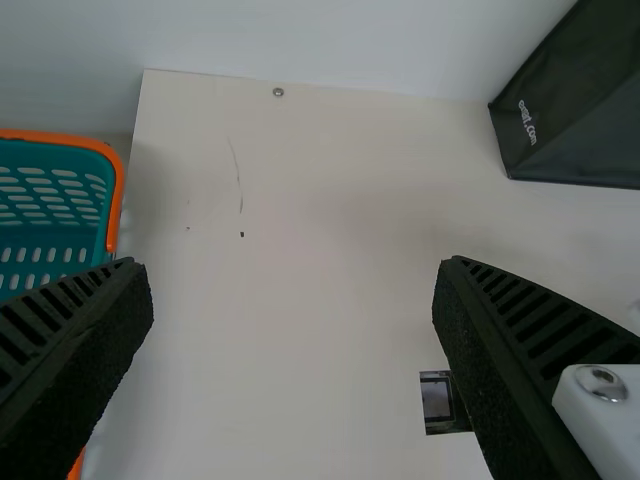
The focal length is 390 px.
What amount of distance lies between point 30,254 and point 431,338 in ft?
1.71

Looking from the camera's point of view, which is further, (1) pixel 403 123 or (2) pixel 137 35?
(1) pixel 403 123

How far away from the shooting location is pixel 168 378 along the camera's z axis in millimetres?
359

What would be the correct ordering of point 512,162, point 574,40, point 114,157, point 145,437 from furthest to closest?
1. point 512,162
2. point 574,40
3. point 114,157
4. point 145,437

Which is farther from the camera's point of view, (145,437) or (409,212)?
(409,212)

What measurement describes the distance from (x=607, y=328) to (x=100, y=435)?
1.271 ft

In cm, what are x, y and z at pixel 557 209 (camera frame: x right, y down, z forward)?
(32.3, -3.3, 52.6)

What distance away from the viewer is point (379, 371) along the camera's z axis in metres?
0.40

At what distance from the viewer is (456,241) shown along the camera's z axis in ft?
1.56

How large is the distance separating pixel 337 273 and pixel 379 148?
181 millimetres

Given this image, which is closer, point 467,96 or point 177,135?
point 177,135

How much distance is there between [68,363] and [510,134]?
56.9 cm

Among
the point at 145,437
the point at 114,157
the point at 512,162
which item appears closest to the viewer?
the point at 145,437

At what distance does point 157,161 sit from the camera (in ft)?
1.44

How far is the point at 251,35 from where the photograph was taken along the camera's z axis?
446mm

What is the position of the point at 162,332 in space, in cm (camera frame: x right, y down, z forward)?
(-15.1, 9.5, 37.3)

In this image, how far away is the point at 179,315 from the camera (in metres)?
0.38

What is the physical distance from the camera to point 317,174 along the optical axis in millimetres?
472

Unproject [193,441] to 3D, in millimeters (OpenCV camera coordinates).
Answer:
(-112, 184, 343)

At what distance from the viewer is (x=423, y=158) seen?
0.51m

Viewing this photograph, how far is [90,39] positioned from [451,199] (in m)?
0.47

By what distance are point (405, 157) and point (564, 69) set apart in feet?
0.65

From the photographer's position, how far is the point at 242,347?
1.251 feet
